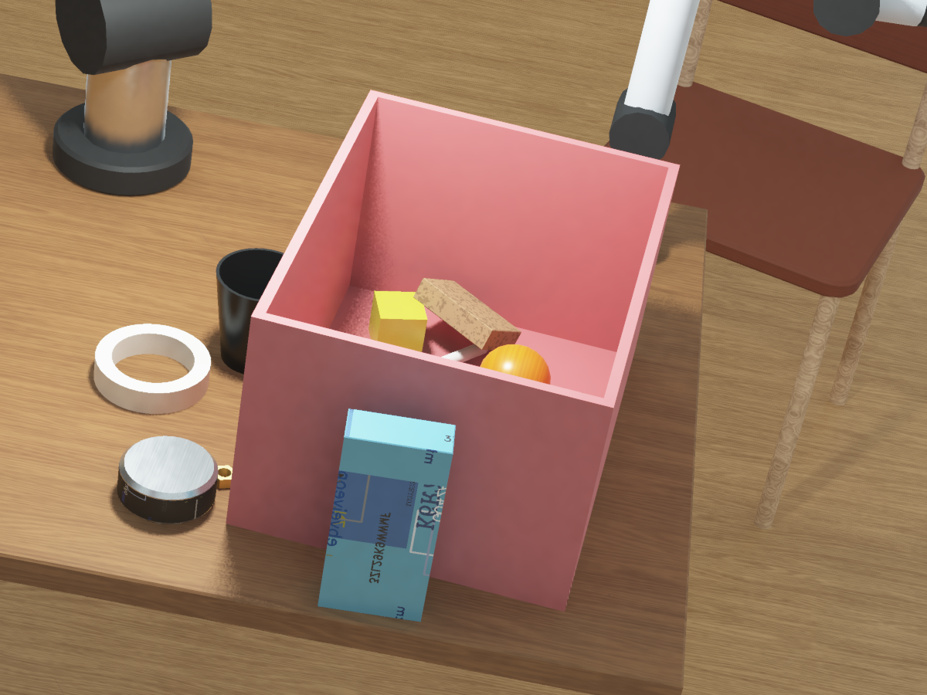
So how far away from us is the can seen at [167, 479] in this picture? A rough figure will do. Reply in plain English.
2.0 meters, roughly.
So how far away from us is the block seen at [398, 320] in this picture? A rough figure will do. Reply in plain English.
2.2 meters, roughly.
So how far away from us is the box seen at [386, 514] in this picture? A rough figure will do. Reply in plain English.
1.9 meters, roughly.
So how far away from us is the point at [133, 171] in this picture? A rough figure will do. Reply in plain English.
2.4 meters, roughly.
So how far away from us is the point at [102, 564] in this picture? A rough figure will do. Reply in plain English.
1.9 meters, roughly.
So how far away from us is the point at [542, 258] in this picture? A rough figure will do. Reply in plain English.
2.2 meters, roughly.
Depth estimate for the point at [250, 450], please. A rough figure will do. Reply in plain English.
About 1.9 meters.
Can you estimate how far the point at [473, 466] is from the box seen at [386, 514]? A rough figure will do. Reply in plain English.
Approximately 0.1 meters.
